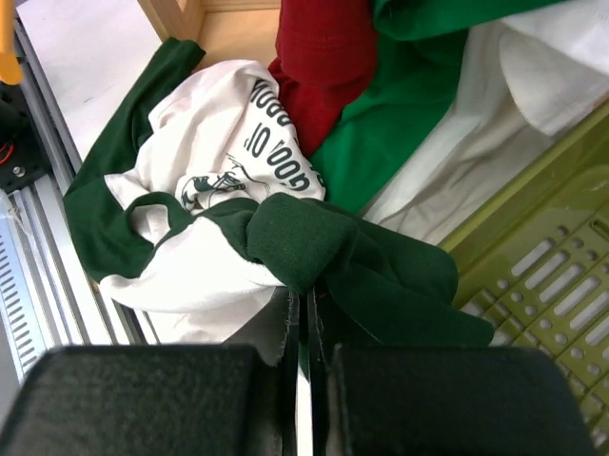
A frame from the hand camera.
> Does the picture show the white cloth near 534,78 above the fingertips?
yes
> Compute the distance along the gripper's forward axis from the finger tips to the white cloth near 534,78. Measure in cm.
8.3
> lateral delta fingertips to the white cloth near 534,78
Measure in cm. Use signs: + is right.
10.7
